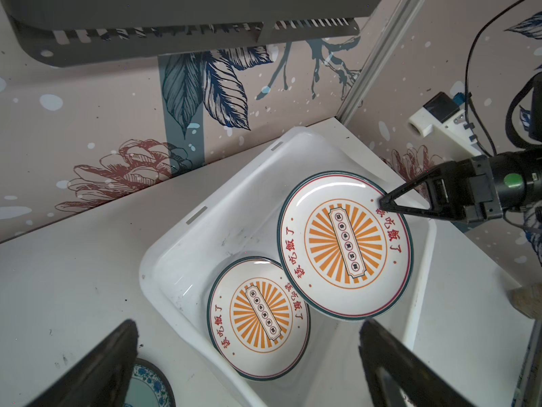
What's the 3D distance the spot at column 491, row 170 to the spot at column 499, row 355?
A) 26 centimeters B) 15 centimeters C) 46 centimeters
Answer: C
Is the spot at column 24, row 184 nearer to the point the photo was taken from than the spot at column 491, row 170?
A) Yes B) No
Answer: B
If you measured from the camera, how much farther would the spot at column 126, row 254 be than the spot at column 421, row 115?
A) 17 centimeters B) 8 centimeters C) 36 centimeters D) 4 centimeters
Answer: B
